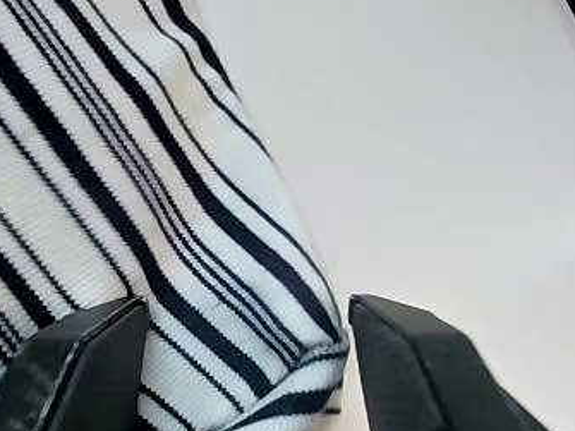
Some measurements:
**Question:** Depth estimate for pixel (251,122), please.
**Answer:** 13.1 centimeters or so.

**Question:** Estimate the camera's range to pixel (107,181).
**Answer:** It's 10.1 centimeters away.

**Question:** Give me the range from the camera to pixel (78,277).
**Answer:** 9.1 centimeters from the camera.

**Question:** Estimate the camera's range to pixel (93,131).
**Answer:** That's 10.2 centimeters.

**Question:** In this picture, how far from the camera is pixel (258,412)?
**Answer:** Approximately 9.8 centimeters.

